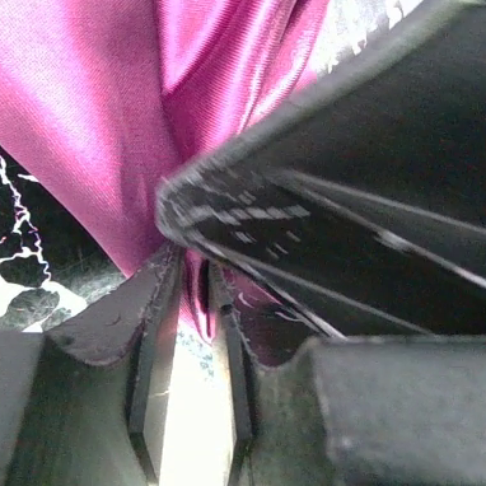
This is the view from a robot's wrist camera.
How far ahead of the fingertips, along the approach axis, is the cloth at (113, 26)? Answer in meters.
0.029 m
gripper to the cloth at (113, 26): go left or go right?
left
